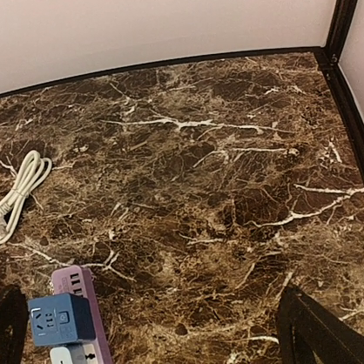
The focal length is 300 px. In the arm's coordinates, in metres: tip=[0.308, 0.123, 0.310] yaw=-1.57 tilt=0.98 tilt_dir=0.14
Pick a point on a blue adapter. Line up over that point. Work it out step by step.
Blue adapter: pixel (60, 320)
Going straight down, the gripper lands at: (199, 309)
Offset right in the image ~ -0.149 m
Offset up in the image ~ -0.016 m
Image right, in the arm's axes = (cos(yaw), sin(yaw)) = (cos(-1.57), sin(-1.57)) = (0.001, -1.000)
Image up, in the arm's axes = (-sin(yaw), cos(yaw)) = (1.000, 0.001)
Move = offset right * image right + offset up * image up = -0.149 * (0.001, -1.000) + (-0.016) * (1.000, 0.001) = (-0.016, 0.149) m
Target = tip + move = (0.308, 0.123) + (-0.016, 0.149) = (0.292, 0.272) m
Distance to move = sqrt((-0.016)**2 + 0.149**2) = 0.150 m
Lined up to begin with (within 0.02 m)? 0.150 >= 0.02, so no
